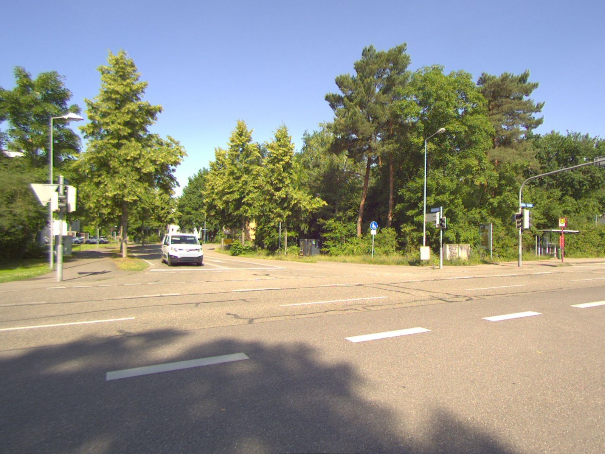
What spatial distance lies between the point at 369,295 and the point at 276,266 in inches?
419

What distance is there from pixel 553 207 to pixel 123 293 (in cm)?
4022

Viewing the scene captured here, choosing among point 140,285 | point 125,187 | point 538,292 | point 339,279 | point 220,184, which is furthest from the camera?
point 220,184

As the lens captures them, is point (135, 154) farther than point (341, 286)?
Yes

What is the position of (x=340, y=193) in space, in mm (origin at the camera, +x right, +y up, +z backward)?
(3692, 3109, -35887)

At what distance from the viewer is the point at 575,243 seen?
34.3 meters

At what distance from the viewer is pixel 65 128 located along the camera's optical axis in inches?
950

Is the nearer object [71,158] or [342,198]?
[71,158]

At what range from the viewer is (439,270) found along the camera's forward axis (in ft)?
57.8

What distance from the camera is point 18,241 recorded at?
23.8 meters

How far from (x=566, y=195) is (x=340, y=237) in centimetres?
2509

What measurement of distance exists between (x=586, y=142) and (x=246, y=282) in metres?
47.3

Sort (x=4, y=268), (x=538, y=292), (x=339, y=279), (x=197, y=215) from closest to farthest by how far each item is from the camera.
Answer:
(x=538, y=292)
(x=339, y=279)
(x=4, y=268)
(x=197, y=215)

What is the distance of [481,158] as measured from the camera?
28.2m

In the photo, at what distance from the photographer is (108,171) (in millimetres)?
24066

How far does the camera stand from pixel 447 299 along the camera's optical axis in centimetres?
863

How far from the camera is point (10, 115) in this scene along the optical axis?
22.4 meters

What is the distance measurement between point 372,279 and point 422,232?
13.4 meters

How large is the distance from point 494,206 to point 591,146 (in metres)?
19.1

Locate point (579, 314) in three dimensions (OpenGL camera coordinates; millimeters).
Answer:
(5120, -1561, -6638)

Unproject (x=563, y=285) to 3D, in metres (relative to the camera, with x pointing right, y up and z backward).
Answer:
(8.04, -1.72, -11.09)

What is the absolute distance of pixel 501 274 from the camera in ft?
49.3

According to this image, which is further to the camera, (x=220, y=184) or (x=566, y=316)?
(x=220, y=184)
